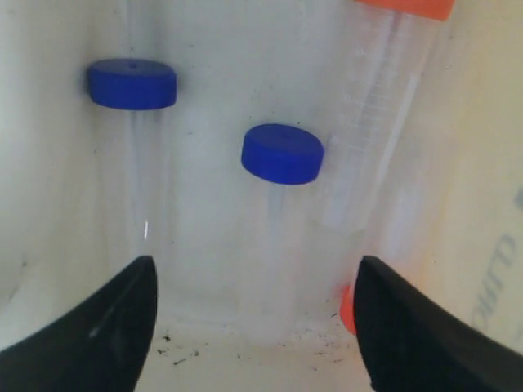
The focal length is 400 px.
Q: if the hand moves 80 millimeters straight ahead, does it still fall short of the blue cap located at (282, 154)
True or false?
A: False.
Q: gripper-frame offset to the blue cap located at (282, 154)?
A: Right by 10 millimeters, up by 25 millimeters, forward by 51 millimeters.
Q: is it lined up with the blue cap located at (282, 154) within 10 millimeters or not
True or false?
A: False.
